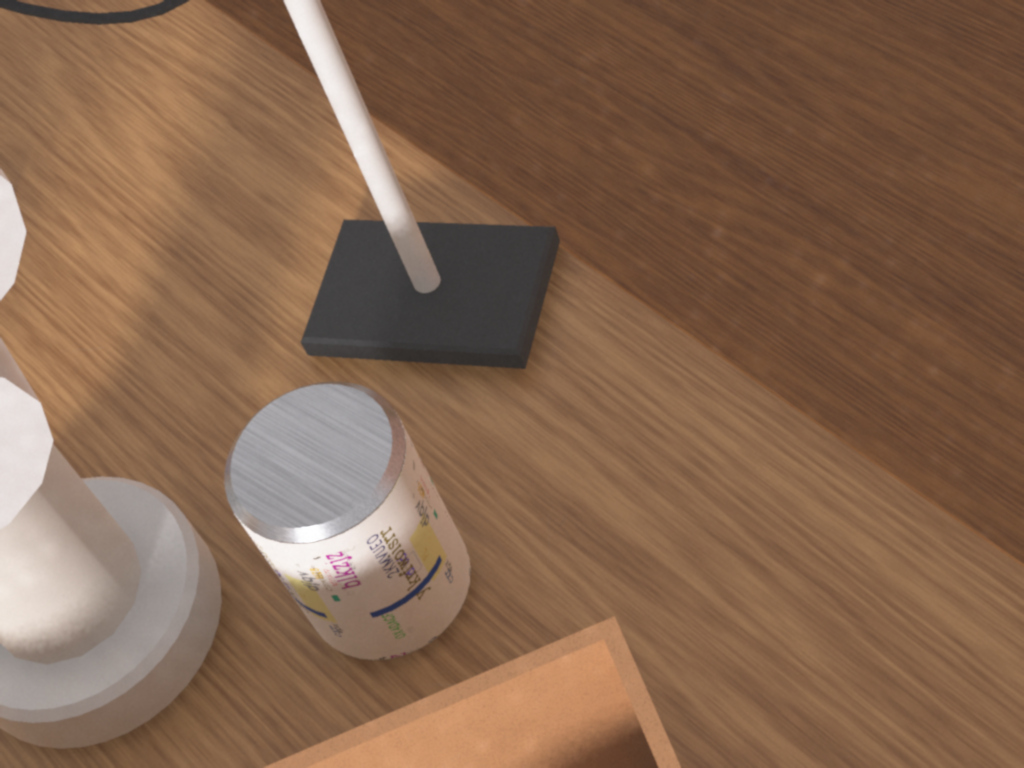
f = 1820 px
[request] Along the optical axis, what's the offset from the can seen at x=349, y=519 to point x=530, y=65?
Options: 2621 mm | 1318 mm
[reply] 1318 mm
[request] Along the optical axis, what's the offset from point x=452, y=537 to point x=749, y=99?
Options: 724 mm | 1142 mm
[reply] 1142 mm
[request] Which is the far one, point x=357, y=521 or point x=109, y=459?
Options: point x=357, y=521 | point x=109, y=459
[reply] point x=109, y=459
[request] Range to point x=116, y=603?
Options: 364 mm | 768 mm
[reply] 768 mm
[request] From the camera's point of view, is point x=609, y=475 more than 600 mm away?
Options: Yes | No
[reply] Yes
